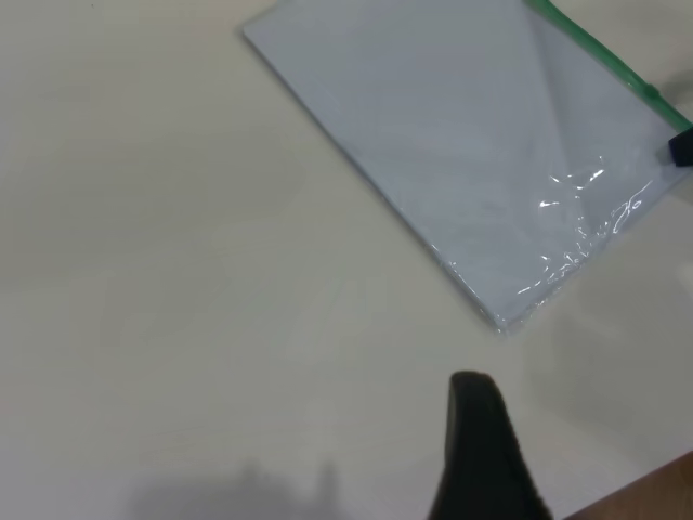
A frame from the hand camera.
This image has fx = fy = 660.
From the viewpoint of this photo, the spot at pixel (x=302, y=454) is 445 mm away.
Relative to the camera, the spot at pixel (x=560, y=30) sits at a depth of 578 mm.
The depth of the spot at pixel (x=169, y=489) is 427 mm.
